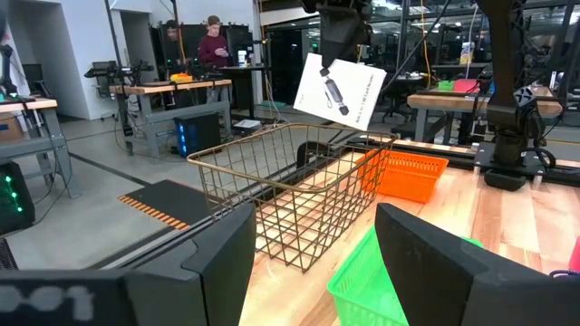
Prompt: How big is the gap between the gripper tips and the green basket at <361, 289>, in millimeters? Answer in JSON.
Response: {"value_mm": 242}

